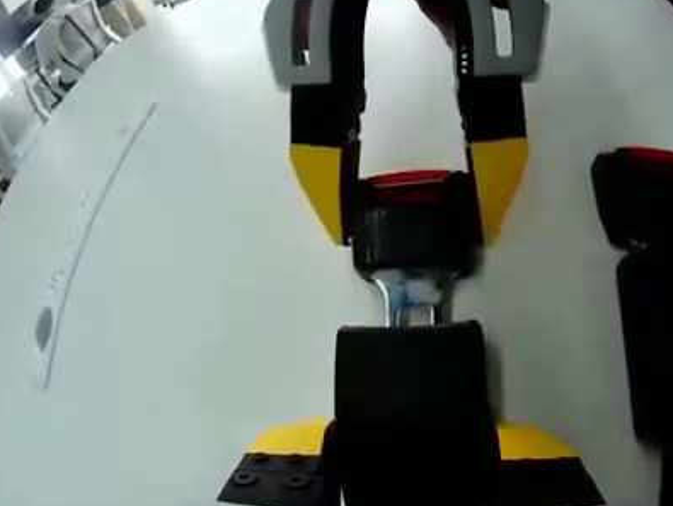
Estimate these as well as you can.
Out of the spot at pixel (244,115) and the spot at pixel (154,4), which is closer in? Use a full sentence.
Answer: Comparing the spot at pixel (244,115) and the spot at pixel (154,4), the smaller distance from the camera belongs to the spot at pixel (244,115).
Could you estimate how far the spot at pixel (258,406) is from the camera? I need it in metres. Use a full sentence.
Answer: The z-distance from the camera to the spot at pixel (258,406) is 0.151m.
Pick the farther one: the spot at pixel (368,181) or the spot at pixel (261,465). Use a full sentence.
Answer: Of the spot at pixel (368,181) and the spot at pixel (261,465), the more distant from the viewpoint is the spot at pixel (368,181).
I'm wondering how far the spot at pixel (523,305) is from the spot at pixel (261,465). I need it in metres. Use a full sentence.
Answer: Measured in 3D, the distance from the spot at pixel (261,465) to the spot at pixel (523,305) is 0.115m.
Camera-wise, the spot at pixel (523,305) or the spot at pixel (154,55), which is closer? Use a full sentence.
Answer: In the depth comparison of the spot at pixel (523,305) and the spot at pixel (154,55), the closer one is the spot at pixel (523,305).
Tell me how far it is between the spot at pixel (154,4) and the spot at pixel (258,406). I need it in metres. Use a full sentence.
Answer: The straight-line distance between the spot at pixel (154,4) and the spot at pixel (258,406) is 4.372m.
